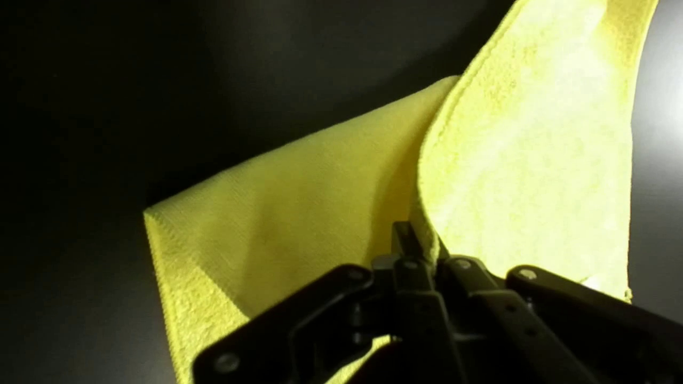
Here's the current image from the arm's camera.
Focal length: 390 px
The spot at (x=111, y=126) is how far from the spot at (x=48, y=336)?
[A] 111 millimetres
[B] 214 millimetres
[A]
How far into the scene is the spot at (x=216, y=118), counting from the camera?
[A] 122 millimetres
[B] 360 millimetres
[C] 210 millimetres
[C]
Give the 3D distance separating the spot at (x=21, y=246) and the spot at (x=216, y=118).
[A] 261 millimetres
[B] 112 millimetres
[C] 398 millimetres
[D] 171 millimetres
[B]
